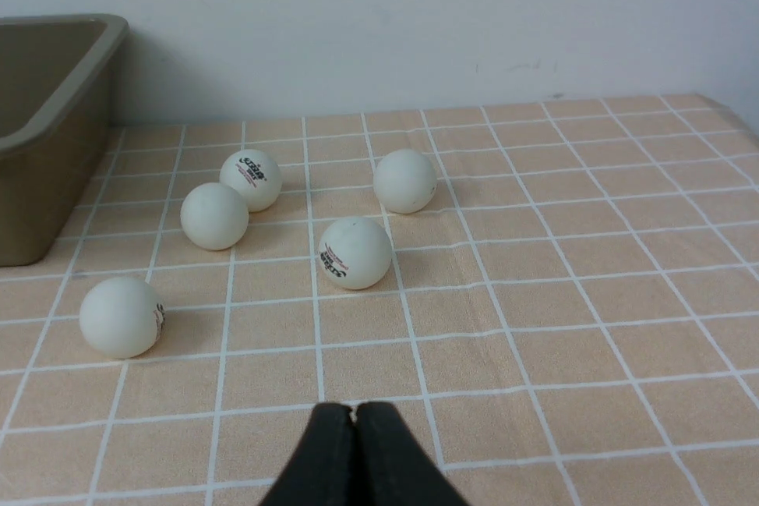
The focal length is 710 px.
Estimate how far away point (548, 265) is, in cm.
39.9
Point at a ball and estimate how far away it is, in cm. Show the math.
Location: (123, 316)
Edges: (92, 347), (151, 287)
Size in the image = √((151 − 92)² + (347 − 287)²) = 84 px
True size ≈ 3.9 cm
Distance = focal length × true size ÷ size in the image = 710 × 3.9 ÷ 84 = 33.0 cm
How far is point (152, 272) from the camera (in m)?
0.41
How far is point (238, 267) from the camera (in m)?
0.41
